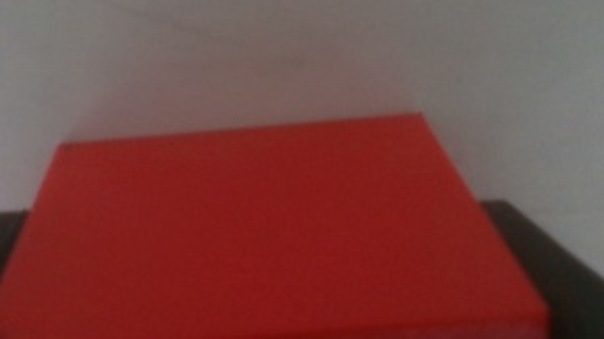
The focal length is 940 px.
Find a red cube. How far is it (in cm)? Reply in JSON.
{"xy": [263, 271], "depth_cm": 9.3}
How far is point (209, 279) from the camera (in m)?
0.092
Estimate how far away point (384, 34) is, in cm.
12.8
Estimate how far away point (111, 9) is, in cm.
12.3
